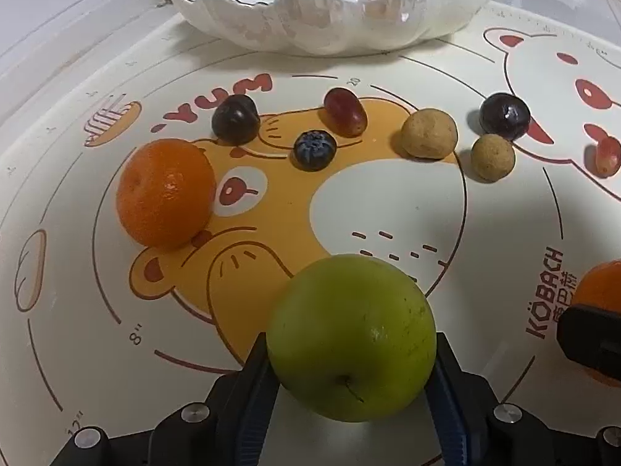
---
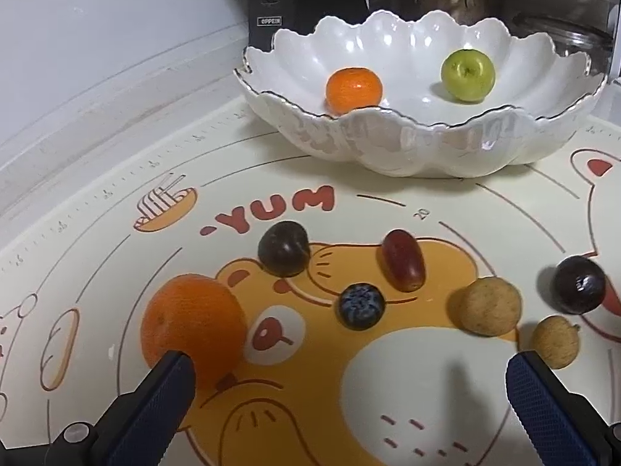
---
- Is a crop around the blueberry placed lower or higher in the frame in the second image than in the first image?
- Lower
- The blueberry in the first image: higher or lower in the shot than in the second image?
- Higher
